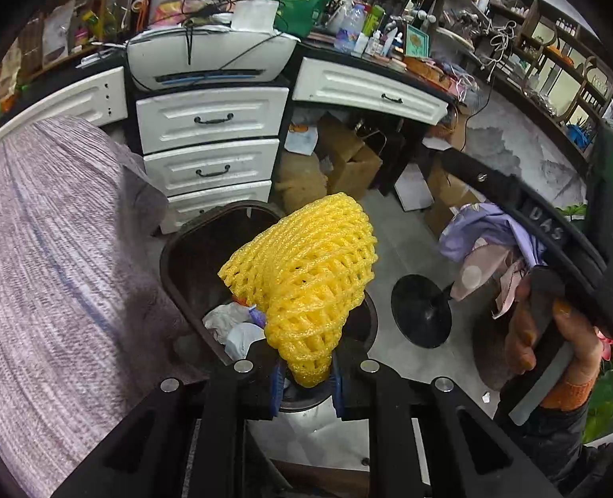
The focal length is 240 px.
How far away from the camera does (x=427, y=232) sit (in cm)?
134.3

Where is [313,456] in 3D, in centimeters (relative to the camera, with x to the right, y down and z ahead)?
(2.4, 67.3, 58.2)

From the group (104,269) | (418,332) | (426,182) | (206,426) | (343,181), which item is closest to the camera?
(206,426)

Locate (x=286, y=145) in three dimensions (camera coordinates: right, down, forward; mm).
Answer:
(-81, -431, 946)

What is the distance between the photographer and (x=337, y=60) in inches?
22.14

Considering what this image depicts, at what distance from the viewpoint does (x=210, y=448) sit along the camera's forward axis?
0.041 metres

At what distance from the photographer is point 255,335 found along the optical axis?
15.71 inches

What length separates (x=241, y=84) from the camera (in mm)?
524

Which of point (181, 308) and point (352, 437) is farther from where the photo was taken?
point (352, 437)

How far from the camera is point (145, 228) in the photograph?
255mm

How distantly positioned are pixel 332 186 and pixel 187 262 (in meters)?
0.892

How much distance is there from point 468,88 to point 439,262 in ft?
3.398

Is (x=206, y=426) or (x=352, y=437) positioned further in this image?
(x=352, y=437)

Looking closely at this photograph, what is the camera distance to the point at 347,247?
0.103 meters

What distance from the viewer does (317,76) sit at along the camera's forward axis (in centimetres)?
59.6

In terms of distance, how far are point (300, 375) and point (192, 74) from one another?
2.085 ft

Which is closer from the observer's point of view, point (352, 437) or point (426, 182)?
point (352, 437)

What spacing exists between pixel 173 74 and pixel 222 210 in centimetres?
39.4

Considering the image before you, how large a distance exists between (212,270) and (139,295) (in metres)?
0.323

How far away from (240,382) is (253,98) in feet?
2.289

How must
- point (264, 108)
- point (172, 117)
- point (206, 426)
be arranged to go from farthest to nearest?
point (264, 108), point (172, 117), point (206, 426)

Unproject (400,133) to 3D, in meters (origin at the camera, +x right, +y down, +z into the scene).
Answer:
(0.506, -0.633, 1.148)

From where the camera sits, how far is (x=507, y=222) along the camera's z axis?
45.7 cm
